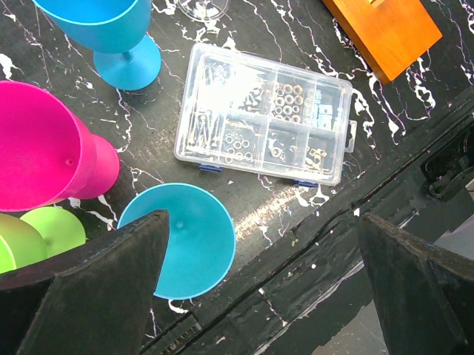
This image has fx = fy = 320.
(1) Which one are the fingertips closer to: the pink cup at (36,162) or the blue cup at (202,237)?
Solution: the blue cup
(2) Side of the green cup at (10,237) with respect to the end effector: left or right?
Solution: left
